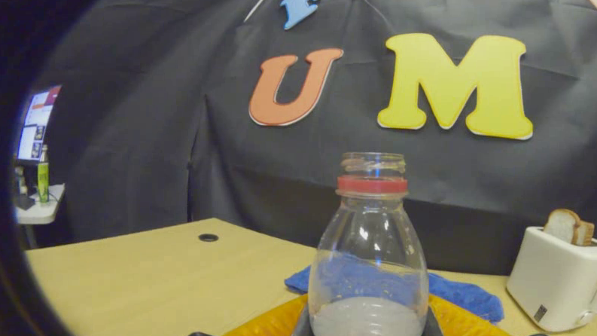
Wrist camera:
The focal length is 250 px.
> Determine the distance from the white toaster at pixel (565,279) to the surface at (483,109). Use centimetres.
Estimated: 41.5 cm.
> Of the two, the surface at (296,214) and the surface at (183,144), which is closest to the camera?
Closer: the surface at (296,214)
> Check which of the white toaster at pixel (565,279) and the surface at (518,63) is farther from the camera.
the surface at (518,63)
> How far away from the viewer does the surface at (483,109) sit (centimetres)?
Depth: 39.3 cm.
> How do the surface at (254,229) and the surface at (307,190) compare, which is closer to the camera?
The surface at (307,190) is in front.
